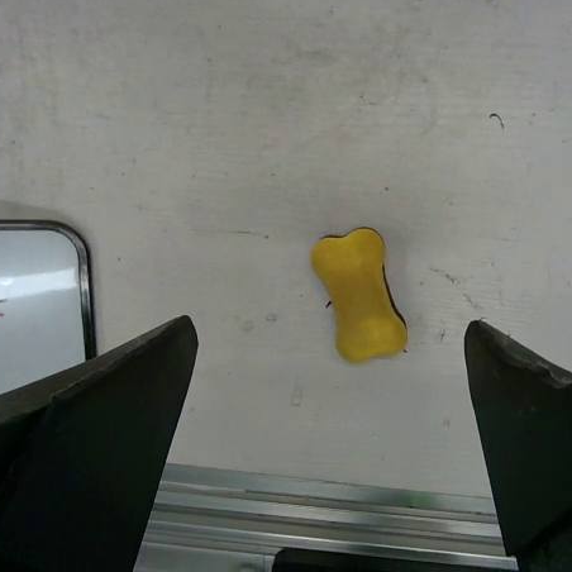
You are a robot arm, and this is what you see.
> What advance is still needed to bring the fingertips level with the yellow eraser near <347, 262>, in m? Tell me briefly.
I'd say 0.088 m.
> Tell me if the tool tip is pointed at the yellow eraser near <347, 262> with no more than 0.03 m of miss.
No.
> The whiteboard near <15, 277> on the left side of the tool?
Yes.
